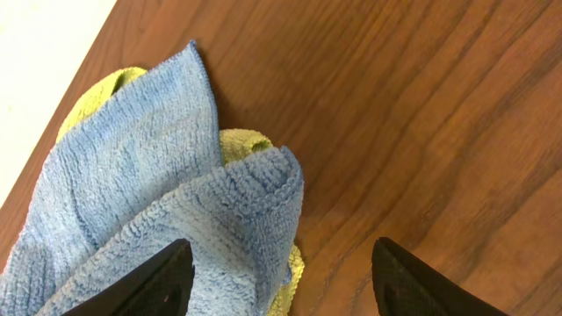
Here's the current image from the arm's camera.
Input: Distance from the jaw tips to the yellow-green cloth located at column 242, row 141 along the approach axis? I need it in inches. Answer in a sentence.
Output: The fingertips would draw level with the yellow-green cloth located at column 242, row 141 after a forward move of 2.3in.
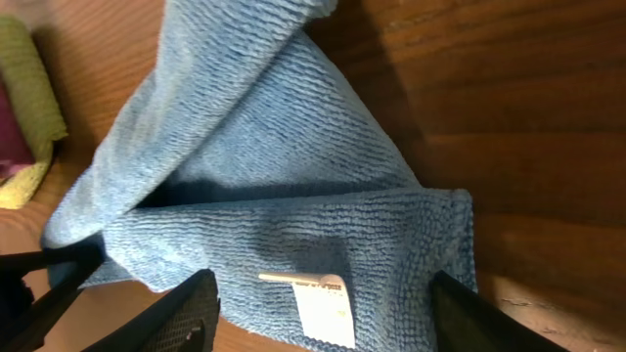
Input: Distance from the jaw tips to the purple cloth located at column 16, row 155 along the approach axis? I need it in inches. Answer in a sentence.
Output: The fingertips would draw level with the purple cloth located at column 16, row 155 after a forward move of 6.9in.
